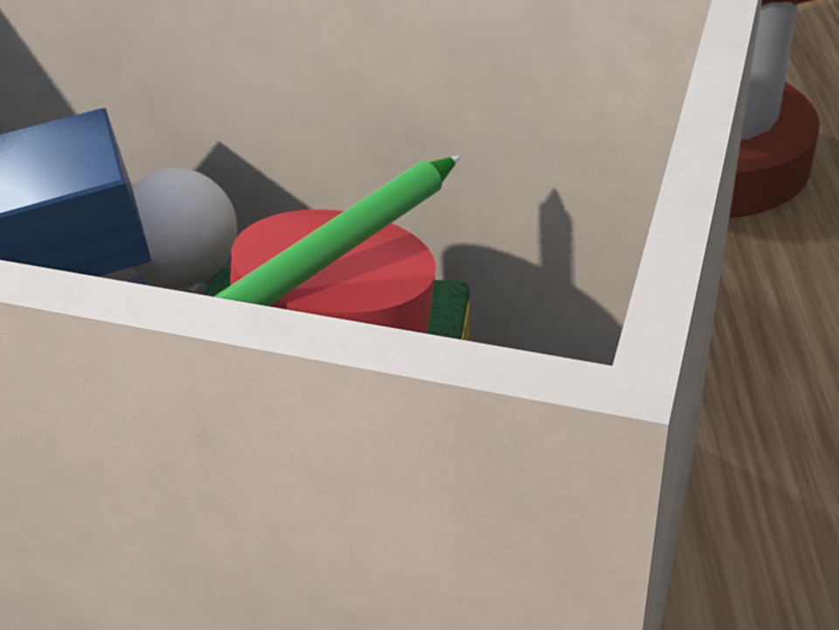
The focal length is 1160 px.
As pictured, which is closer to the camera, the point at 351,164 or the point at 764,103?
the point at 351,164

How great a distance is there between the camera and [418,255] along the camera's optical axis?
0.354 m

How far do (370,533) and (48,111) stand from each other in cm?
28.0

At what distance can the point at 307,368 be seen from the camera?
212mm

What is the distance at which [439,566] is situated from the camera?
0.240 m

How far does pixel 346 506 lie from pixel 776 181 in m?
0.405

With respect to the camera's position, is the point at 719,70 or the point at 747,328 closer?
the point at 719,70

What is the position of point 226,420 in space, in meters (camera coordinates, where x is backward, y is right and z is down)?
(-0.230, -0.038, 0.021)

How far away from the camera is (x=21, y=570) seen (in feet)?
0.977

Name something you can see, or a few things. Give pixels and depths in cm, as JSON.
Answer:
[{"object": "ball", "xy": [183, 227], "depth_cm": 40.0}]

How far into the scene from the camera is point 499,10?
36.5cm

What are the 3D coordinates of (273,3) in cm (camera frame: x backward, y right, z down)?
(-38.8, -4.9, -10.4)

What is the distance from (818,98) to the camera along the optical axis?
0.669 m

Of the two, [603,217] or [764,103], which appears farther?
[764,103]

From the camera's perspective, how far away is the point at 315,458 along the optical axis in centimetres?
22.9

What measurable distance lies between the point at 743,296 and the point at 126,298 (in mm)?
383

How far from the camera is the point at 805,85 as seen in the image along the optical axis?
0.681 metres
